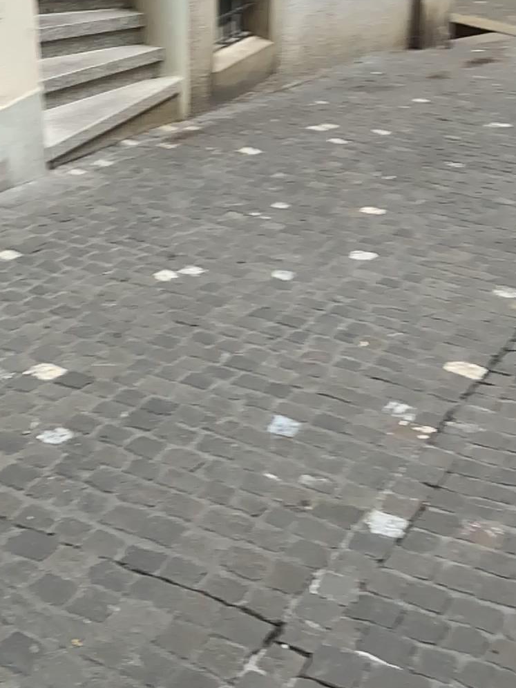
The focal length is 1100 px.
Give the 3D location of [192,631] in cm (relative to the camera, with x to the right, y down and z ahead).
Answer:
(-14, 59, 229)

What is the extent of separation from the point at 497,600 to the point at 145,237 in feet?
7.78

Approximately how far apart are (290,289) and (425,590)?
1761 mm

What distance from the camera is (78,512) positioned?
262 centimetres

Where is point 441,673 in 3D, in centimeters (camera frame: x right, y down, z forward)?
(36, 65, 224)

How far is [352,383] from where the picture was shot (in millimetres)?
3442

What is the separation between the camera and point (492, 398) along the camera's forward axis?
3457 millimetres

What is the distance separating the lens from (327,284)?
4.17 m

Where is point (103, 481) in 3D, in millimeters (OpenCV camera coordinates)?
(-385, 344, 2747)

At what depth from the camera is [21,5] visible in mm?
4676

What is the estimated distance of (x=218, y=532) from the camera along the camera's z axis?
2.62 metres

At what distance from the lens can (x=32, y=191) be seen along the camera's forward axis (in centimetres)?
478

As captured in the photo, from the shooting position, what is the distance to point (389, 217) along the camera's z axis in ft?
16.4

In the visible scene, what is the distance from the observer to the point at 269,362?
3.50 m
